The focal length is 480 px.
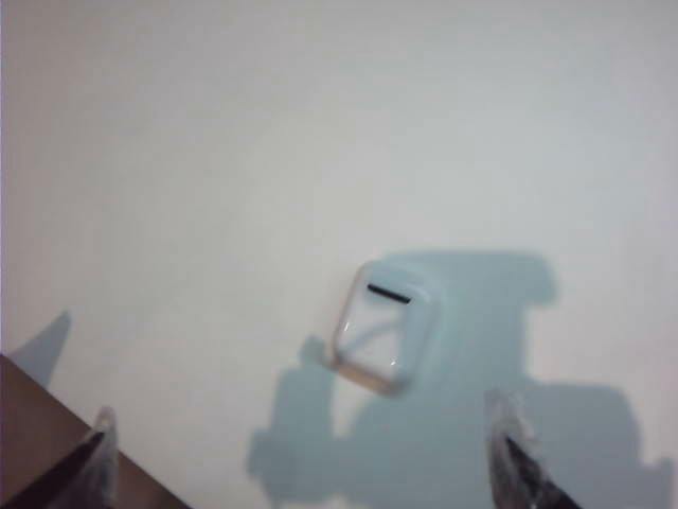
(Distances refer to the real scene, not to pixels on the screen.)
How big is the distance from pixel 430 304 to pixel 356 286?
38 mm

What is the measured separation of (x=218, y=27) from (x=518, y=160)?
24.0cm

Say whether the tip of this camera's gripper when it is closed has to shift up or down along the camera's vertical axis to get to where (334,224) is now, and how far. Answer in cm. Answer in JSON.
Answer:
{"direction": "up", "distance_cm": 5.4}

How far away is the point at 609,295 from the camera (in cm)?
22.4

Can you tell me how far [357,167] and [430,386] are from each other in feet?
0.43

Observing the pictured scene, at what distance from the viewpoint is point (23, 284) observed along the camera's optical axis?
1.135 ft

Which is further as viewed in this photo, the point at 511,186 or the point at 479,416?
the point at 511,186

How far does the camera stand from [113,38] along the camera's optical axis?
38.9cm

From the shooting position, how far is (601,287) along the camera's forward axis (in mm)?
226

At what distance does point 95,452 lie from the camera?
0.298 ft

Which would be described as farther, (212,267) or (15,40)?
(15,40)

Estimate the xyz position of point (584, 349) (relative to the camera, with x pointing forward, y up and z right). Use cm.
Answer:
(22.1, -4.4, 10.9)

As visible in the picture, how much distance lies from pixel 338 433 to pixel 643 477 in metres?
0.14

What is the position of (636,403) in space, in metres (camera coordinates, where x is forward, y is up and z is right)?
(0.209, -0.065, 0.126)

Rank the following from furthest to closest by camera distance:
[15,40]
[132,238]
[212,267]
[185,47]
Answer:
[15,40], [185,47], [132,238], [212,267]

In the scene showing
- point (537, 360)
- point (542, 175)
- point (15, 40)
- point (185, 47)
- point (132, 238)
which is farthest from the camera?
point (15, 40)

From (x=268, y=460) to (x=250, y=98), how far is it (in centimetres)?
22.7

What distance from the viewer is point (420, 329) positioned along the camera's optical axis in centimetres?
23.1

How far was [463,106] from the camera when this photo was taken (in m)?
0.28

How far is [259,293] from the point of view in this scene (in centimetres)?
28.4

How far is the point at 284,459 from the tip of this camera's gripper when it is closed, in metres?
0.17

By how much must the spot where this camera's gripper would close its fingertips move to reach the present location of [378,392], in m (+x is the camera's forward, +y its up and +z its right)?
(0.150, -0.034, 0.026)

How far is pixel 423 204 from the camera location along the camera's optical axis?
0.873ft

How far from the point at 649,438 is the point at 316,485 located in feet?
0.50

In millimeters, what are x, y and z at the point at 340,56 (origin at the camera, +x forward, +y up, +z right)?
(313, 127, -3)

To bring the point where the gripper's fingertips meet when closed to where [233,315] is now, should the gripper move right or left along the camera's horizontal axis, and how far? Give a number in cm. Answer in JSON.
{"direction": "left", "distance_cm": 5.7}

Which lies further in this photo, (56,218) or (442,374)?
(56,218)
